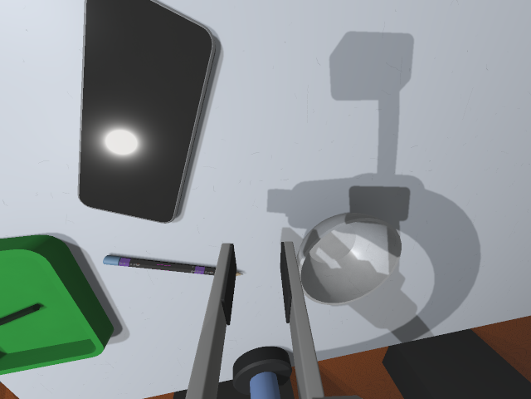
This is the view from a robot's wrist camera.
Estimate how much forward motion is left before the fingertips draw even with the bowl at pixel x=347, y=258. Answer in centimetres. About 7.0 cm, forward only.
how far in front of the tool tip is the pencil, along the approach
Answer in centimetres. Approximately 4.4 cm.
How far off is the phone from whoever took this picture (centimetres)? 13.2 cm.
Horizontal and vertical move so the jaws point at the bowl (centimetres)? The offset is 10.5 cm right and 8.6 cm down.
You're trying to reach the driver bit. Move left or right? The driver bit? left.
From the gripper's perspective, how far above or below its aim is the phone (centimetres)? 8.0 cm up in the wrist view.
What's the planar correction from the current tool axis to the tray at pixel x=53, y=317 (centimetres)? 21.4 cm left and 11.4 cm down, then it's aligned.
